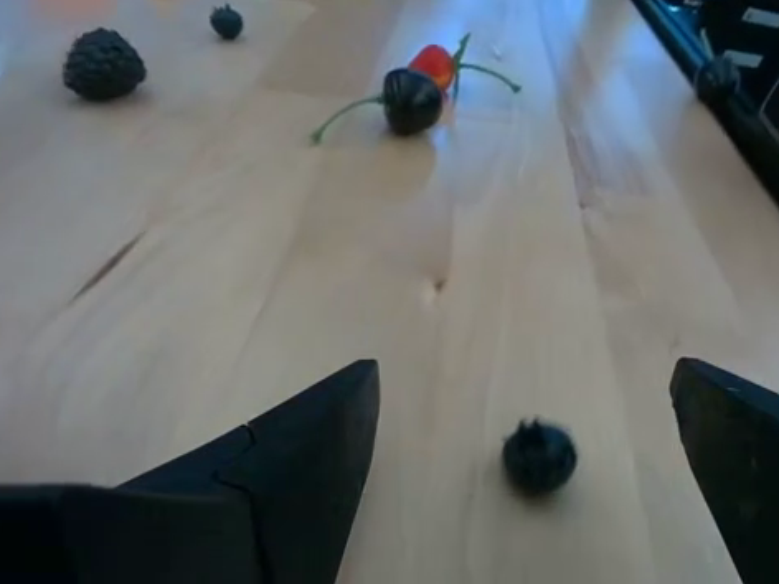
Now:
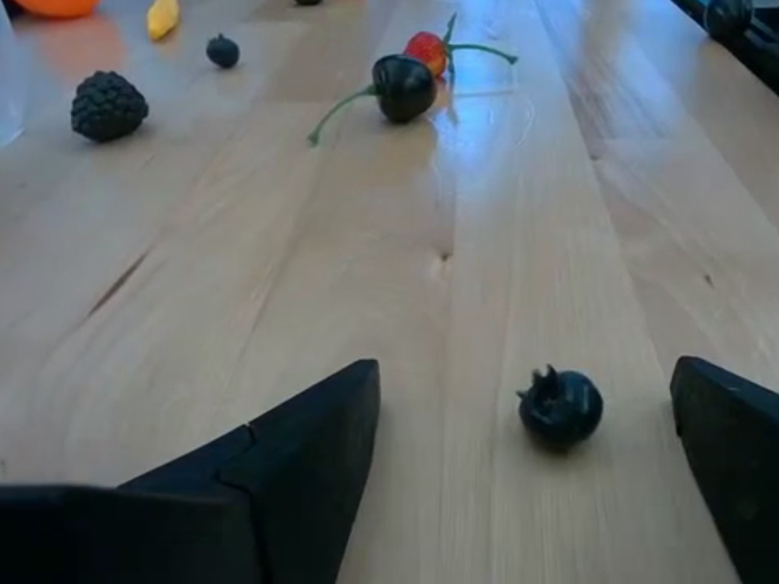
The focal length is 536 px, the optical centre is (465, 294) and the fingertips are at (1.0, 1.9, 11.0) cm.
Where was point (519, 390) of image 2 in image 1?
[502, 435]
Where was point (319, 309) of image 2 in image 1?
[314, 320]
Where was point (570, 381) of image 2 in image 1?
[551, 436]
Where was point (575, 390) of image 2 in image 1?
[555, 444]
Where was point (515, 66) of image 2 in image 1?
[517, 95]
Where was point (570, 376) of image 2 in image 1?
[551, 432]
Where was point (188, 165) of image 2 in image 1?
[185, 143]
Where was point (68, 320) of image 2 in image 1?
[57, 298]
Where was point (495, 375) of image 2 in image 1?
[480, 415]
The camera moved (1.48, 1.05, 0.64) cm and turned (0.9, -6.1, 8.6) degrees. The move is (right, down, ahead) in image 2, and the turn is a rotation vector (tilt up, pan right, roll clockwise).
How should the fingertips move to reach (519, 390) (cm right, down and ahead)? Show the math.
Match in image 1: (502, 435)
Lens distortion: small
Without the rotation = (502, 435) rotated by (-0.9, 6.1, -8.6) degrees = (582, 435)
Shift in x = 582 − 519 = 63 px
Pixels from centre = 582 − 465 = 117 px
Depth = (focal length × move right − pixels from centre × move ahead) / shift = (536 × 1.48 − 117 × 0.64) / 63 = (793.28 − 74.88) / 63 = 718.4 / 63 = 11.4 cm
Right of the camera = (x − centre x) × depth / focal length = (519 − 465) × 11.4 / 536 = 1.1 cm
Down from the camera = (y − centre y) × depth / focal length = (390 − 294) × 11.4 / 536 = 2.0 cm
From the fingertips = (right, down, depth) − fingertips = (1.1, 2.0, 11.4) − (1.0, 1.9, 11.0) = (0.1, 0.1, 0.4) cm
Between the fingers? yes
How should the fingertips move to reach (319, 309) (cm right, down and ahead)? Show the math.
Match in image 1: (314, 320)
Lens distortion: small
Without the rotation = (314, 320) rotated by (-0.9, 6.1, -8.6) degrees = (380, 345)
Shift in x = 380 − 319 = 61 px
Pixels from centre = 380 − 465 = -85 px
Depth = (focal length × move right − pixels from centre × move ahead) / shift = (536 × 1.48 − (-85) × 0.64) / 61 = (793.28 − (-54.4)) / 61 = 847.68 / 61 = 13.9 cm
Right of the camera = (x − centre x) × depth / focal length = (319 − 465) × 13.9 / 536 = -3.8 cm
Down from the camera = (y − centre y) × depth / focal length = (309 − 294) × 13.9 / 536 = 0.4 cm
From the fingertips = (right, down, depth) − fingertips = (-3.8, 0.4, 13.9) − (1.0, 1.9, 11.0) = (-4.8, -1.5, 2.9) cm
Between the fingers? no
